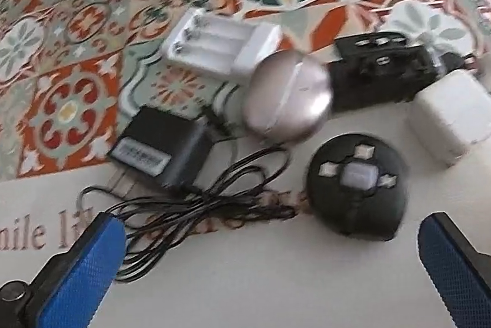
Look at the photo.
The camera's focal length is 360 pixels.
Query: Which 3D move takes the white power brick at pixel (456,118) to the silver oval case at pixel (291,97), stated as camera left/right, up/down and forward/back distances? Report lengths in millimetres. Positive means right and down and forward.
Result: -90, -11, +19
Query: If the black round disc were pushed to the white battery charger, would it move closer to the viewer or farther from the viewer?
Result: farther
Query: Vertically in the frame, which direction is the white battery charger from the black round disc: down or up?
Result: up
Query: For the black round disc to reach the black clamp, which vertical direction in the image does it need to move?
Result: up
